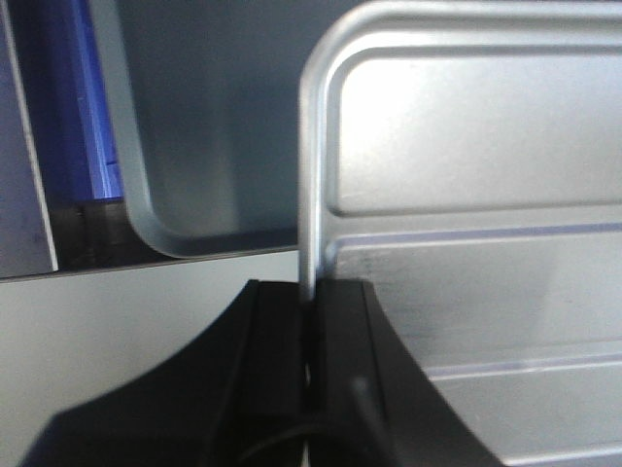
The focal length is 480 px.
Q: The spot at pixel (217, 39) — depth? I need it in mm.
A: Close to 253 millimetres.
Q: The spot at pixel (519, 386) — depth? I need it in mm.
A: Close to 156 millimetres.
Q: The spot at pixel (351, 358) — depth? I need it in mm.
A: Close to 82 millimetres.
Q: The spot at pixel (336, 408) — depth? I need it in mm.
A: Close to 72 millimetres.
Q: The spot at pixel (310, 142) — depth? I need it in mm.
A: Close to 112 millimetres.
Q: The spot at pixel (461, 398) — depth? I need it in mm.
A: Close to 155 millimetres.
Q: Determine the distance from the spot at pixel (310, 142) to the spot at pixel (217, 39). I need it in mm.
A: Around 165 millimetres.
